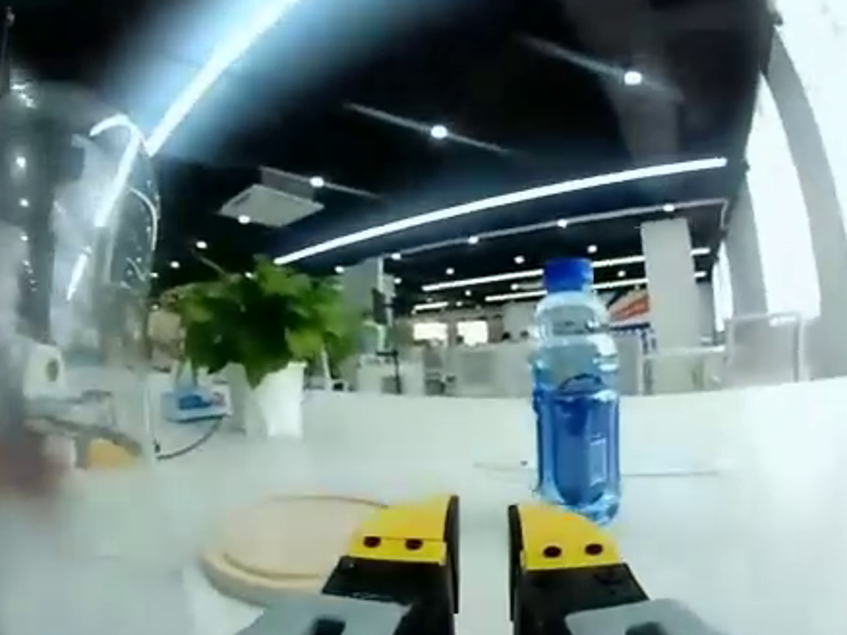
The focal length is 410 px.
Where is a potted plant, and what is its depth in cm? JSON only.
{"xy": [269, 318], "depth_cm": 59.3}
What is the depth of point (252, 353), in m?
0.576
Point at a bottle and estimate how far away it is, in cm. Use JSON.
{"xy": [575, 355], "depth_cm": 28.2}
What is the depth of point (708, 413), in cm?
65.1
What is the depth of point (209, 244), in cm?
466.5
